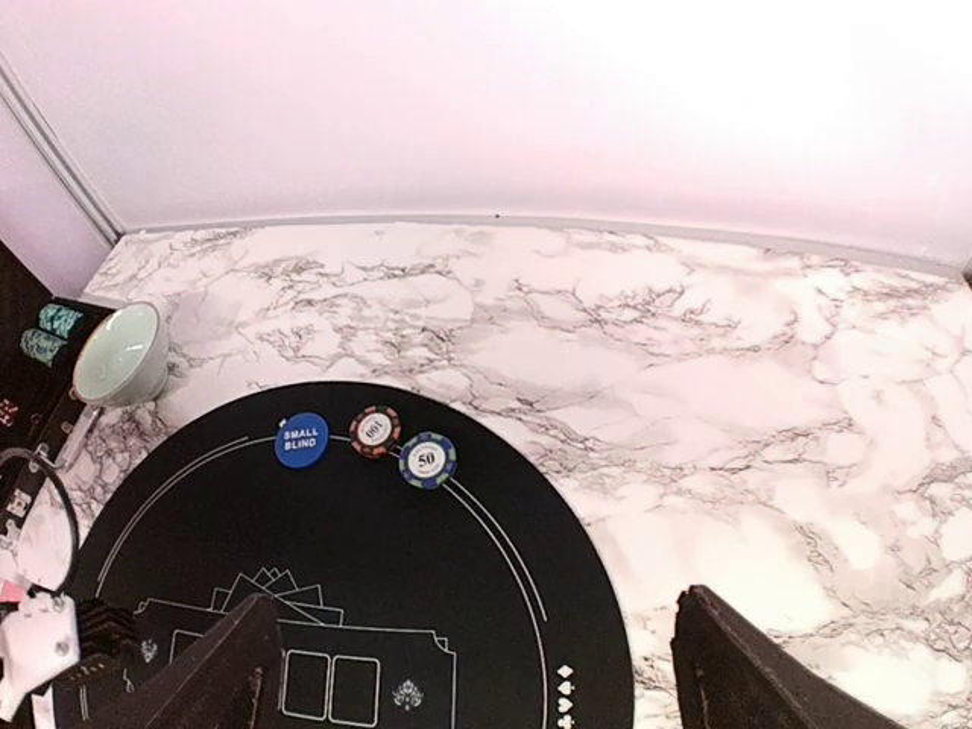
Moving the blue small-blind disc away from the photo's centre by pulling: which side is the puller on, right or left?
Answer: left
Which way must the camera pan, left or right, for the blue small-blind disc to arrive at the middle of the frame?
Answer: left
